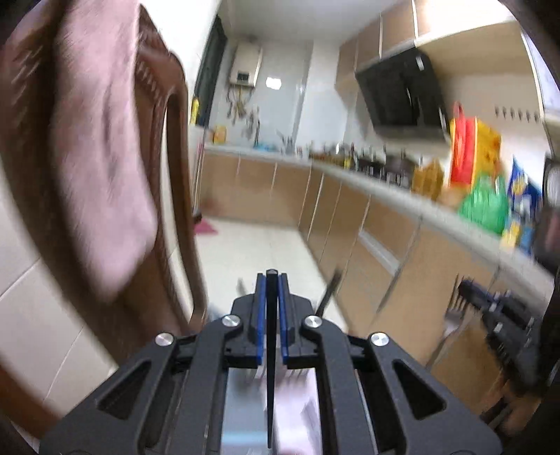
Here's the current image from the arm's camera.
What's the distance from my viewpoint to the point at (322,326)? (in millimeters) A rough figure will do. 75 millimetres
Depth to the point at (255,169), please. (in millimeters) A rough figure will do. 2135 millimetres
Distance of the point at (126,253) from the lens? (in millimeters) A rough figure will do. 137 millimetres
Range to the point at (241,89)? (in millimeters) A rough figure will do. 2224 millimetres
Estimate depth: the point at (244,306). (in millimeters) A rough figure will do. 92 millimetres
